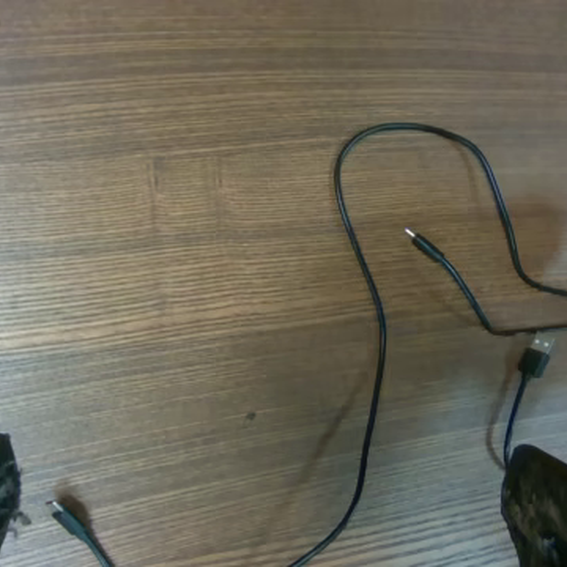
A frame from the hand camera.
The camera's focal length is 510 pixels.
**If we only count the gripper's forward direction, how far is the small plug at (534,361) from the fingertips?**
Roughly 0.21 m ahead of the tips.

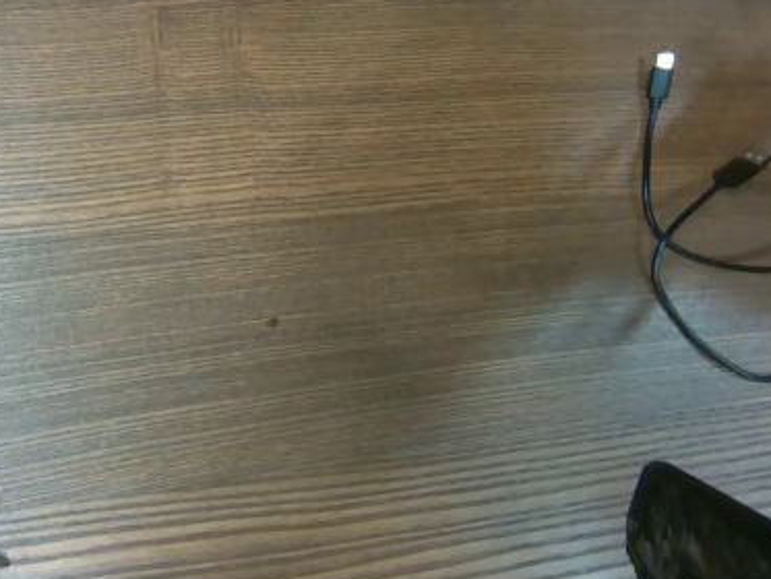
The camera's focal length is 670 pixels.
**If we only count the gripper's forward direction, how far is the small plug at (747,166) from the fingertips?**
Roughly 0.28 m ahead of the tips.

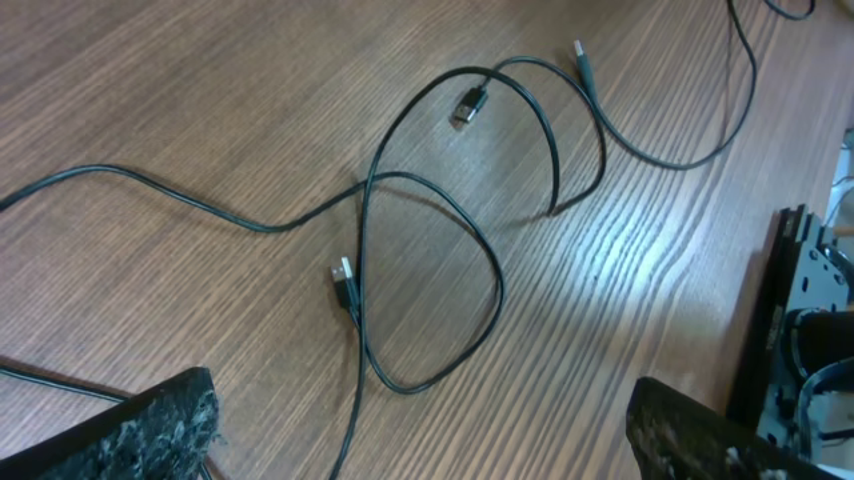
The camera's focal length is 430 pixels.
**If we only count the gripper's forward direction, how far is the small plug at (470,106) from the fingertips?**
Roughly 0.26 m ahead of the tips.

